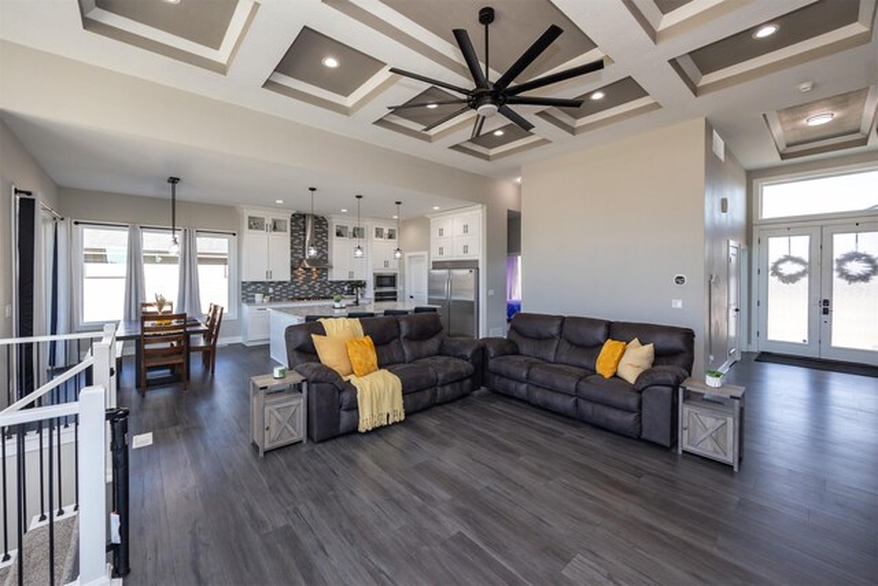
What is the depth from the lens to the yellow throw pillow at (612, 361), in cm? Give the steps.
Edge pixels: (617, 340), (602, 376)
True size across the line of sight ≈ 41.5 cm
Size in pixels = √((617 - 602)² + (376 - 340)²) = 39 px
Focal length ≈ 380 px
Distance = focal length · true size / size in pixels = 380 · 41.5 / 39 = 404.4 cm
